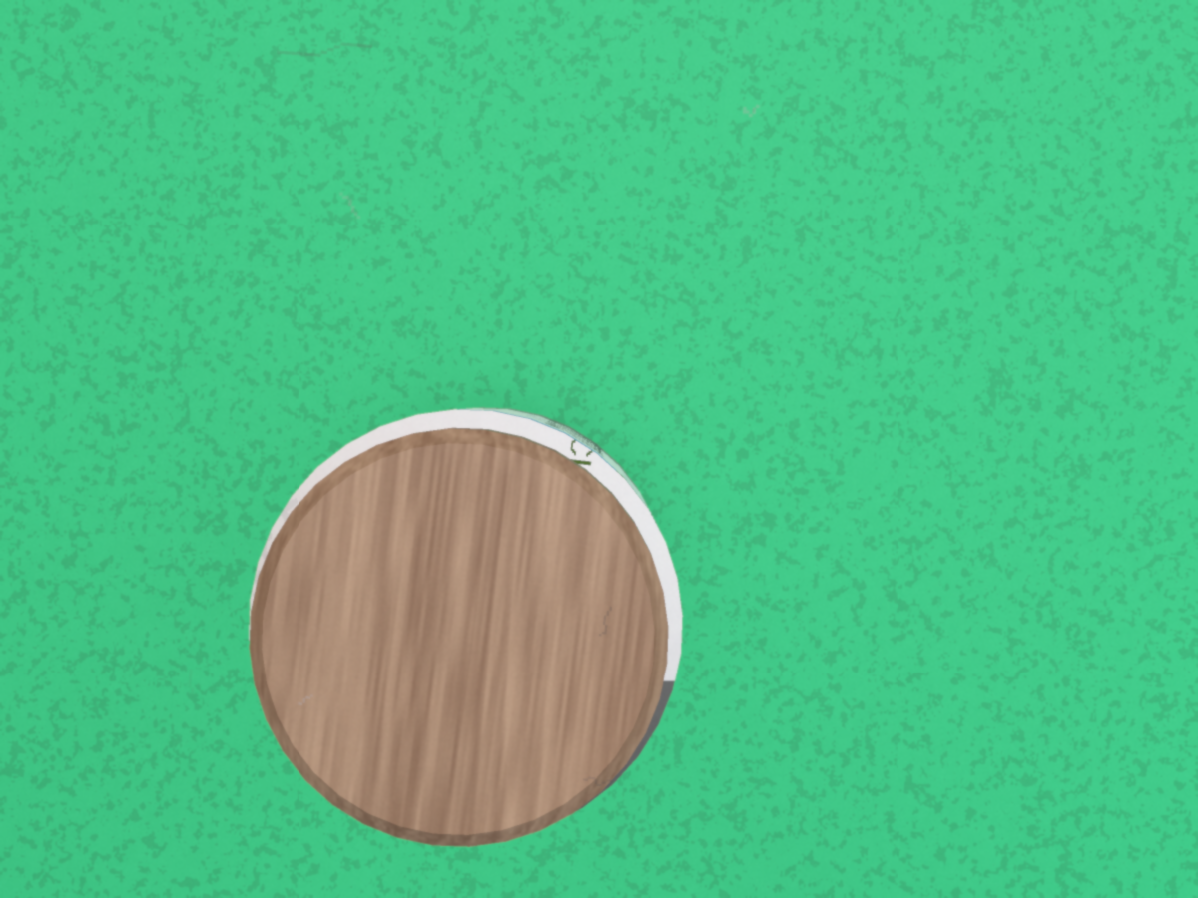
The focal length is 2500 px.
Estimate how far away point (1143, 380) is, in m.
0.46
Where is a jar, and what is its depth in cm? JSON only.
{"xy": [464, 626], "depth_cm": 34.3}
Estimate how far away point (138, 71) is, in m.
0.45
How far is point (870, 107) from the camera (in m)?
0.46
